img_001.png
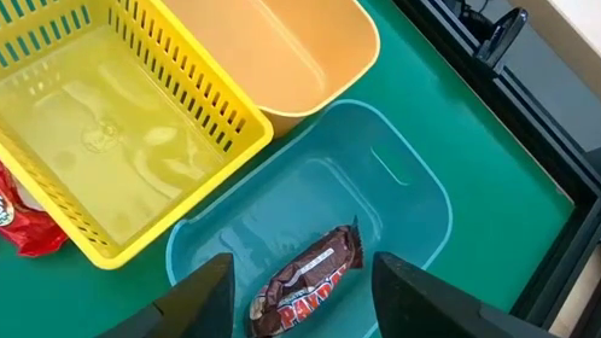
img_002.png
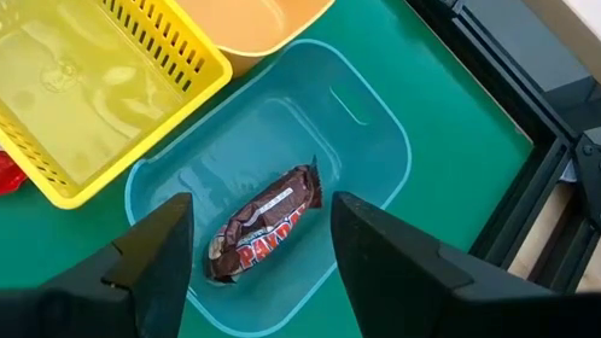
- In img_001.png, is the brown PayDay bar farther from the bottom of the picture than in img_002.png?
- No.
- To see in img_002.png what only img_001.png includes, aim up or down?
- Up.
